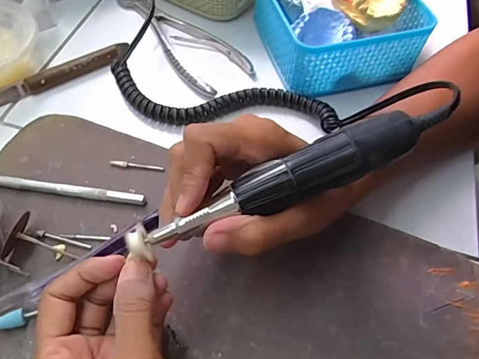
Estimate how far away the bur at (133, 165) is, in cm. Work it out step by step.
Opposite edges: (110, 163), (164, 168)
Real size ≈ 4.4 cm
Apparent size = sqrt((164 - 110)^2 + (168 - 163)^2) = 54 px
Focal length ≈ 410 px
Depth = focal length * real size / apparent size = 410 * 4.4 / 54 = 33.4 cm
